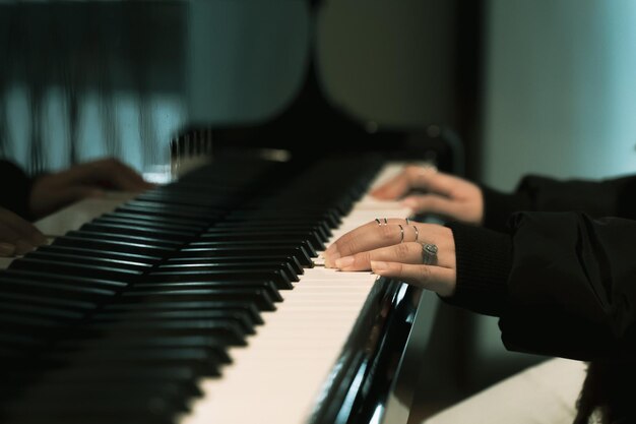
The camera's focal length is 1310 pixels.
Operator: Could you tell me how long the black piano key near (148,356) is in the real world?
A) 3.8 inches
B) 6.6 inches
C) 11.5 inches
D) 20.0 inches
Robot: A
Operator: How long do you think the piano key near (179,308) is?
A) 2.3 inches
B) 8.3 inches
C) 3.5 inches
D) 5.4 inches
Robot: C
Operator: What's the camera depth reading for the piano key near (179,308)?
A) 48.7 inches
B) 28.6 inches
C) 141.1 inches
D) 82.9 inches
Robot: B
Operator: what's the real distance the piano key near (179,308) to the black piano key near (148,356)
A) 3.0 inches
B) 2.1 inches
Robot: A
